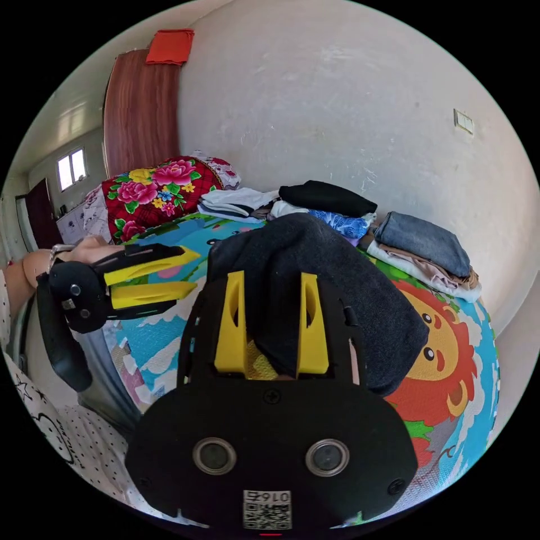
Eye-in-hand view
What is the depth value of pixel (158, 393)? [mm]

184

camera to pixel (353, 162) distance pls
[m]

0.706

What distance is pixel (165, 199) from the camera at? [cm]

74.5

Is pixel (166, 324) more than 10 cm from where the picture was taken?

Yes

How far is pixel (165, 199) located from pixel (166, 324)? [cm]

81.1

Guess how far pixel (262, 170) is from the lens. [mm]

1032

